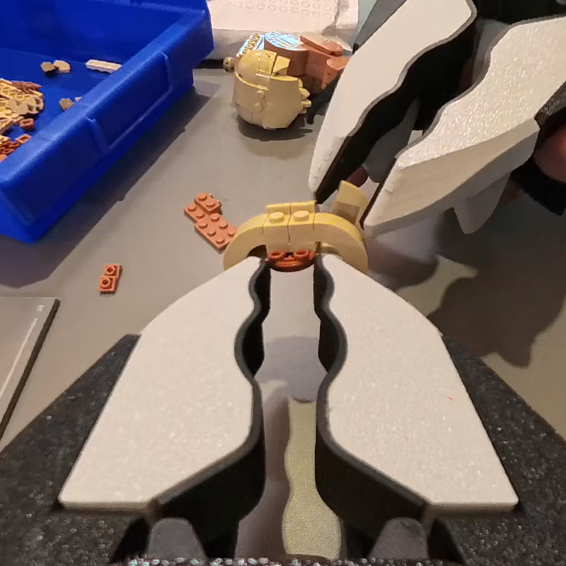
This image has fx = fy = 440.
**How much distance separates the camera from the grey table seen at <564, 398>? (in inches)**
About 7.1 inches

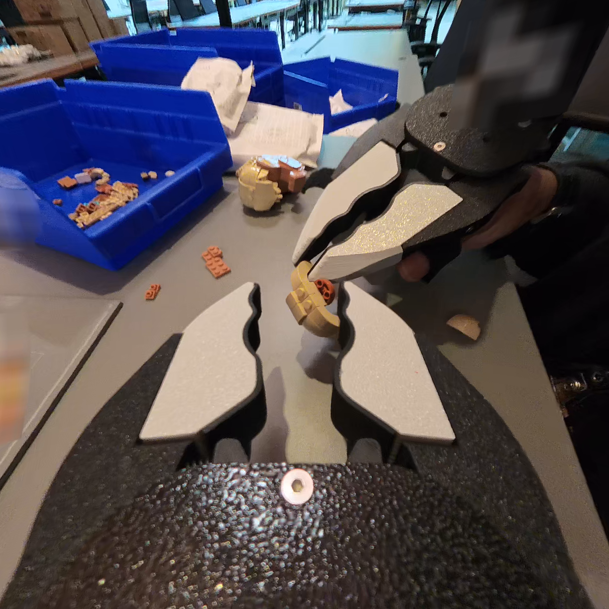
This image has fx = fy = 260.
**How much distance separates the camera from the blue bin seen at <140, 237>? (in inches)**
About 10.3 inches

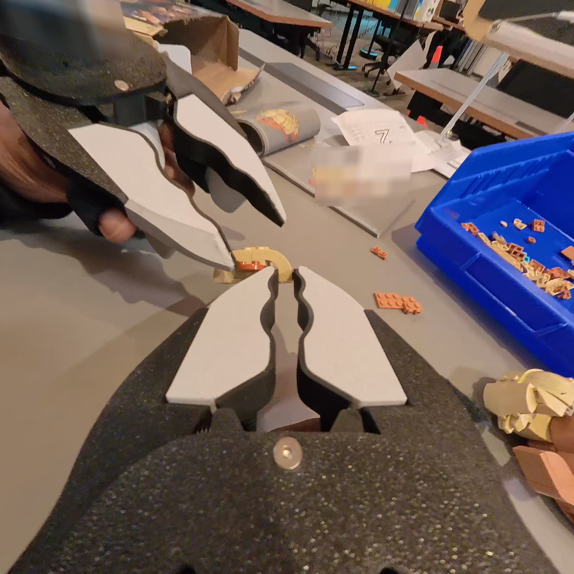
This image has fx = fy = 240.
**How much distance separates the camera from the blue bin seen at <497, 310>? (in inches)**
About 8.8 inches

